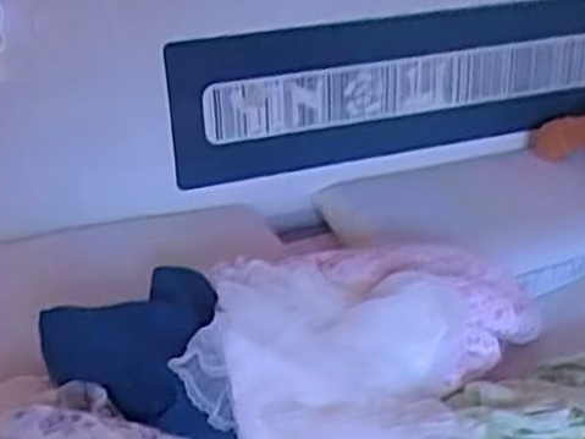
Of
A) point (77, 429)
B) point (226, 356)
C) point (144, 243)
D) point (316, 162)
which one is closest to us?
point (77, 429)

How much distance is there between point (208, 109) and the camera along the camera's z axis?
167.0cm

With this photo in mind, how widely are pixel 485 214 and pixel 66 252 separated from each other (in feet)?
2.688

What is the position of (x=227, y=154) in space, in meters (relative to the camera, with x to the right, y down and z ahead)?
(-0.130, -0.130, 1.749)

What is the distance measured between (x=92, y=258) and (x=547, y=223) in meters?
0.886

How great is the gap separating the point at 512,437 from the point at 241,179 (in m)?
0.862

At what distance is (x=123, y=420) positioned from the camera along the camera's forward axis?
1105 millimetres

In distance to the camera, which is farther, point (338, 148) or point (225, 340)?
point (338, 148)

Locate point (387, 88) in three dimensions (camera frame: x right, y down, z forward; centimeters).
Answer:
(19.2, -26.2, 174.7)

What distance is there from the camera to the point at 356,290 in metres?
1.312

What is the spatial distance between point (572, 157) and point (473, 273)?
522 millimetres

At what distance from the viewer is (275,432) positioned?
3.611 feet

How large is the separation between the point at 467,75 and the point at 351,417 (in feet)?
3.124

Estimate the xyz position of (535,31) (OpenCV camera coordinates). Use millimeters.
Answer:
(504, -389, 1806)

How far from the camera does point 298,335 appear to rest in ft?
3.879

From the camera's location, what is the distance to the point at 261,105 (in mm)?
1688

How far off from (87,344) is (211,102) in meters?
0.663

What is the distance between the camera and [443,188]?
69.79 inches

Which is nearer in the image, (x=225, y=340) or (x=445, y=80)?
(x=225, y=340)

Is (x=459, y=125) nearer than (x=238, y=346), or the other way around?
(x=238, y=346)

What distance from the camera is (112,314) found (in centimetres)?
123.5

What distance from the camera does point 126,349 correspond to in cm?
114.0

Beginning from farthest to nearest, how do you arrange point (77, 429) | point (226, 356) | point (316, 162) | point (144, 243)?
point (316, 162), point (144, 243), point (226, 356), point (77, 429)
